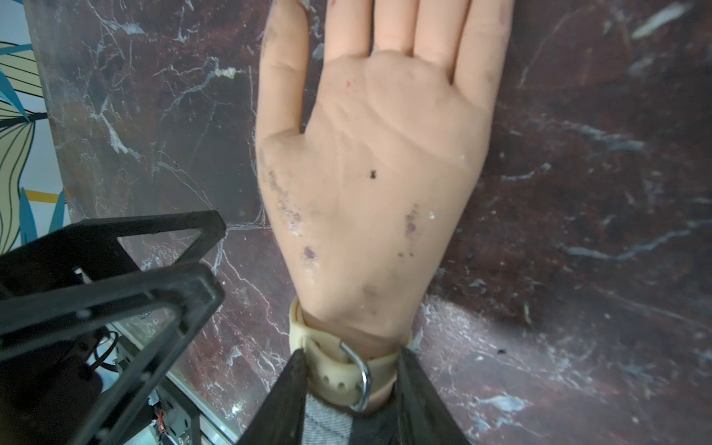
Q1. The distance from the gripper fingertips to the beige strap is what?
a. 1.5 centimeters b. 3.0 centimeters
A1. a. 1.5 centimeters

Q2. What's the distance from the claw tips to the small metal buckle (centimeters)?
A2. 1.5 centimeters

